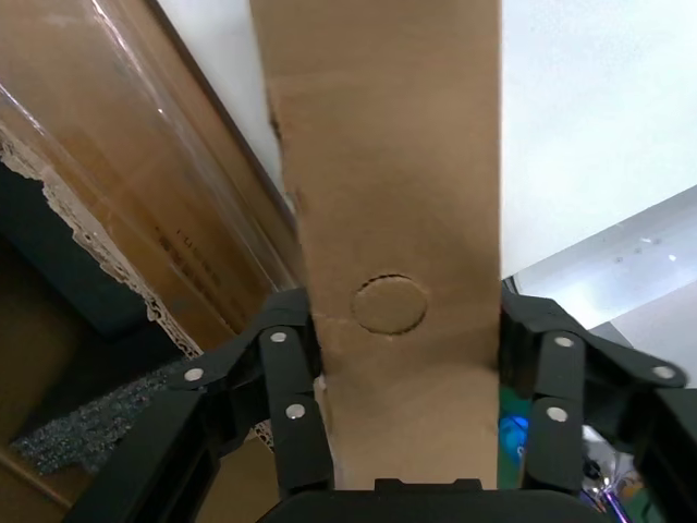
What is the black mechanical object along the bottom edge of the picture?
A robotic gripper
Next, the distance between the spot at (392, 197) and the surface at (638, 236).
They're about 0.986 metres apart.
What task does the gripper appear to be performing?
Grasping a piece of cardboard
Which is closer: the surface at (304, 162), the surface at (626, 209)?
Pretty sure it's the surface at (304, 162).
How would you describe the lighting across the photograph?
The lighting is uneven, with a bright upper right and a dark area at the lower left.
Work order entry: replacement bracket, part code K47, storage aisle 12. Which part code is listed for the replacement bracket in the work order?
K47
